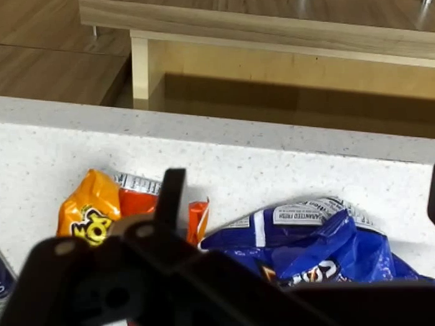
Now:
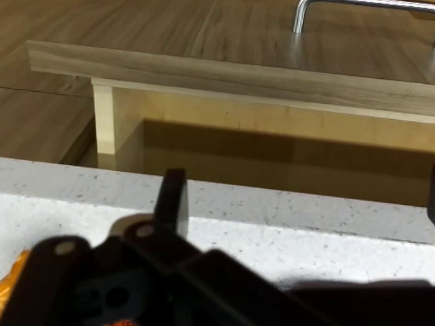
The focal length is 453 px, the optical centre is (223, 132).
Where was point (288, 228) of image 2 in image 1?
[301, 152]
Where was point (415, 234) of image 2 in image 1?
[404, 155]
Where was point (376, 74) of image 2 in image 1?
[373, 23]
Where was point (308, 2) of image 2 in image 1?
out of view
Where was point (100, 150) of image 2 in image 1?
[136, 95]
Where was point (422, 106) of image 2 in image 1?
[411, 49]
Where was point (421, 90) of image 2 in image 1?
[411, 36]
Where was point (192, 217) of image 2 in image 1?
[222, 145]
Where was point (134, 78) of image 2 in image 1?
[170, 30]
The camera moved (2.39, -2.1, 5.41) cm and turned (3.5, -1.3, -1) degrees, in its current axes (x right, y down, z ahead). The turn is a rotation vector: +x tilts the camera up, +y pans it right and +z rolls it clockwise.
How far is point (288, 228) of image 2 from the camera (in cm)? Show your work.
Same point in image 1: (301, 152)
Lens distortion: small
With the camera's turn undone = (301, 152) rotated by (-3.5, 1.3, 1) degrees = (311, 181)
Disparity in y = 181 - 228 = -47 px
Pixels from centre = 181 - 132 = 49 px
Depth = (focal length × move down - pixels from centre × move ahead) / disparity = (453 × (-2.1) - 49 × 5.41) / (-47) = (-951.3 - 265.09) / (-47) = -1216.39 / (-47) = 25.9 cm
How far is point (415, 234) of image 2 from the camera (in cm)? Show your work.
Same point in image 1: (404, 155)
Lens distortion: small
With the camera's turn undone = (404, 155) rotated by (-3.5, 1.3, 1) degrees = (416, 187)
Disparity in y = 187 - 234 = -47 px
Pixels from centre = 187 - 132 = 55 px
Depth = (focal length × move down - pixels from centre × move ahead) / disparity = (453 × (-2.1) - 55 × 5.41) / (-47) = (-951.3 - 297.55) / (-47) = -1248.85 / (-47) = 26.6 cm
